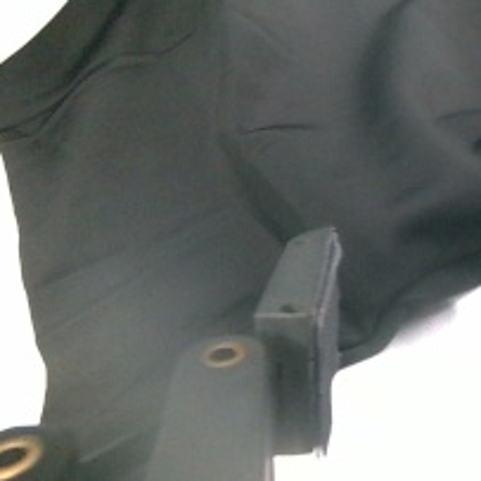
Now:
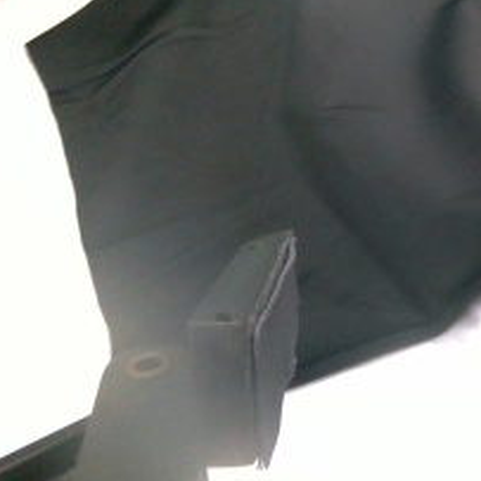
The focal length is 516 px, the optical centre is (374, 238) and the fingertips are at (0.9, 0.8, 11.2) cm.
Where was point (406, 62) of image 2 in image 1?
[344, 74]
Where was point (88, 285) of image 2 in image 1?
[28, 323]
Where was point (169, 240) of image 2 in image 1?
[109, 273]
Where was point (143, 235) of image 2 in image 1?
[84, 269]
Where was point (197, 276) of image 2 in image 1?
[136, 307]
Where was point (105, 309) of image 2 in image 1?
[43, 347]
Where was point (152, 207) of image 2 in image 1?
[93, 240]
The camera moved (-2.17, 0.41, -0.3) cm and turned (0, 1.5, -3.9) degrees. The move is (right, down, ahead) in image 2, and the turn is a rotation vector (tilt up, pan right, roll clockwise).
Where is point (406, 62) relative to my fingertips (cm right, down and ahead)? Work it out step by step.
Match in image 1: (344, 74)
Lens distortion: small
Without the rotation = (344, 74) rotated by (0, -1.5, 3.9) degrees = (342, 72)
Disparity in x = 342 - 406 = -64 px
Pixels from centre = 342 - 374 = -32 px
Depth = (focal length * move right - pixels from centre * move ahead) / disparity = (516 * (-2.17) - (-32) * (-0.3)) / (-64) = (-1119.72 - 9.6) / (-64) = -1129.32 / (-64) = 17.6 cm
Right of the camera = (x - centre x) * depth / focal length = (406 - 374) * 17.6 / 516 = 1.1 cm
Down from the camera = (y - centre y) * depth / focal length = (62 - 238) * 17.6 / 516 = -6.0 cm
From the fingertips = (right, down, depth) - fingertips = (1.1, -6.0, 17.6) - (0.9, 0.8, 11.2) = (0.2, -6.8, 6.4) cm
Would closing now pinch that exact spot? no
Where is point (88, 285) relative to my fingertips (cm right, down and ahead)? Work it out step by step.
Match in image 1: (28, 323)
Lens distortion: small
Without the rotation = (28, 323) rotated by (0, -1.5, 3.9) degrees = (3, 300)
Disparity in x = 3 - 88 = -85 px
Pixels from centre = 3 - 374 = -371 px
Depth = (focal length * move right - pixels from centre * move ahead) / disparity = (516 * (-2.17) - (-371) * (-0.3)) / (-85) = (-1119.72 - 111.3) / (-85) = -1231.02 / (-85) = 14.5 cm
Right of the camera = (x - centre x) * depth / focal length = (88 - 374) * 14.5 / 516 = -8.0 cm
Down from the camera = (y - centre y) * depth / focal length = (285 - 238) * 14.5 / 516 = 1.3 cm
From the fingertips = (right, down, depth) - fingertips = (-8.0, 1.3, 14.5) - (0.9, 0.8, 11.2) = (-8.9, 0.5, 3.3) cm
Would closing now pinch that exact spot? no
